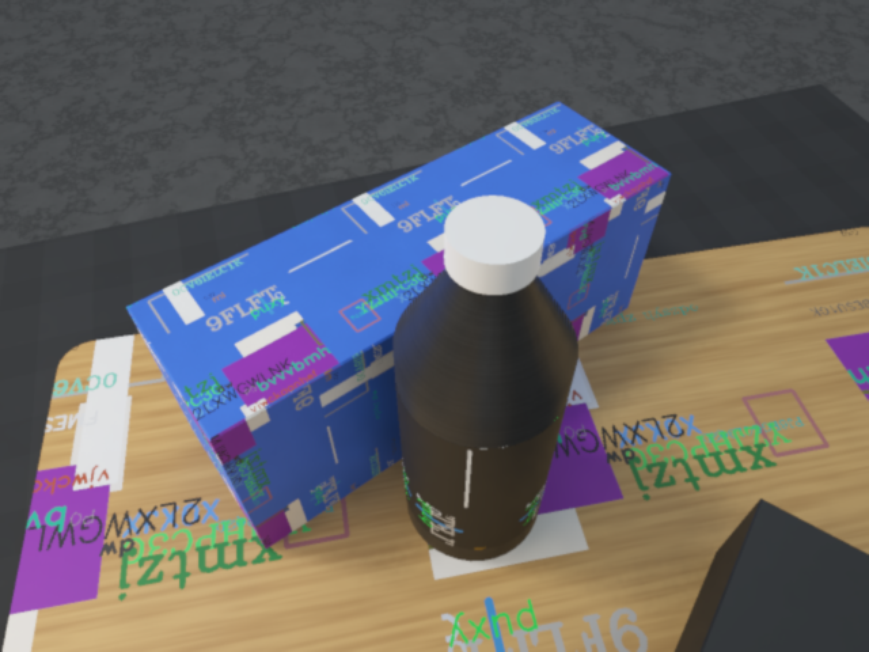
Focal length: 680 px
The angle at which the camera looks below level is 51 deg.
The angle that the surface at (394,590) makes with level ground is 0 deg.
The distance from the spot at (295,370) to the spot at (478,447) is 79 millimeters.
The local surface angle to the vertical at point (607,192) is 90 deg.
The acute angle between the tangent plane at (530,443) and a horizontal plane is 90 deg.
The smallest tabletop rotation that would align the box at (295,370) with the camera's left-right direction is 37 deg.
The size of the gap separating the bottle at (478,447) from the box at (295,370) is 5 millimeters.
